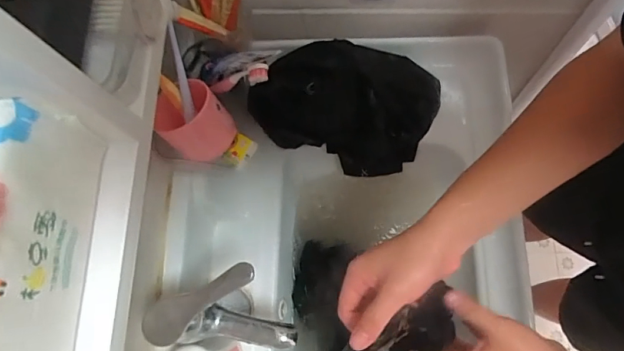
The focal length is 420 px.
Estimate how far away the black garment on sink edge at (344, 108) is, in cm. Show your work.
Endpoints: (246, 103), (441, 103)
Real size ≈ 29.9 cm
Size in the image = 441 − 246 = 195 px
Distance = focal length × real size / size in the image = 420 × 29.9 / 195 = 64.4 cm
